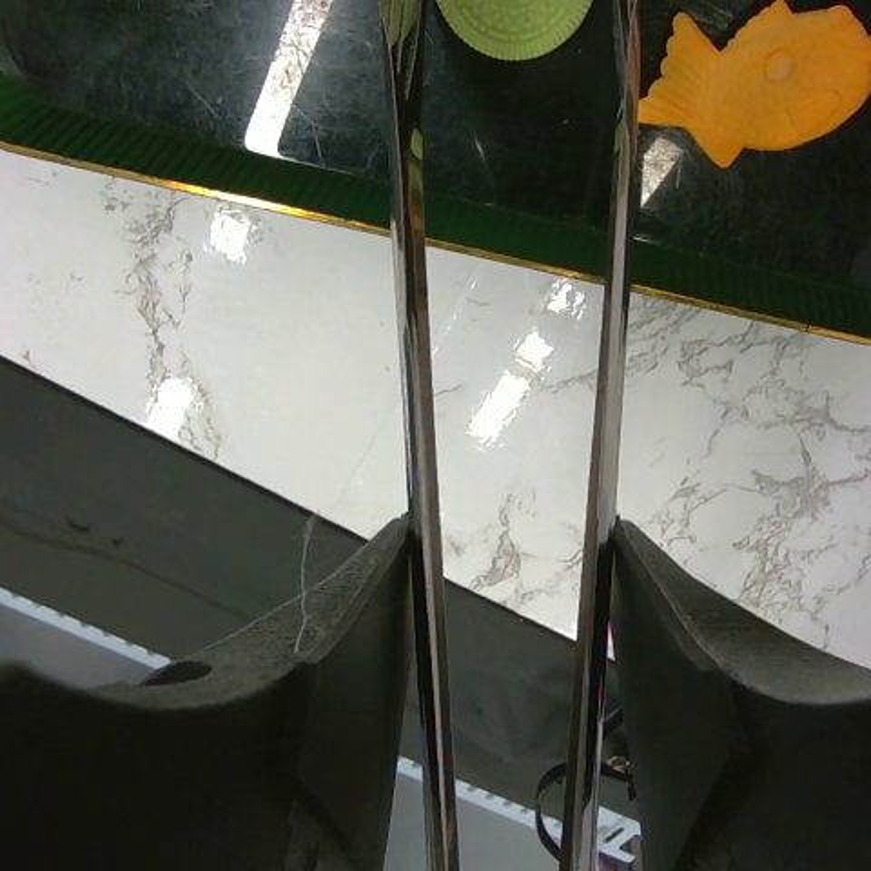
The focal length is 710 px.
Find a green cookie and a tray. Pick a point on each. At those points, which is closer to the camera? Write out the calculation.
Green cookie: at (499, 28), depth ≈ 18.8 cm
Tray: at (868, 234), depth ≈ 21.8 cm
Depths: 18.8 < 21.8
Closer to the camera: green cookie
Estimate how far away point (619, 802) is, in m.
0.368
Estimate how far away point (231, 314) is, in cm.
24.8
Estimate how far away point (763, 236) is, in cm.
22.0
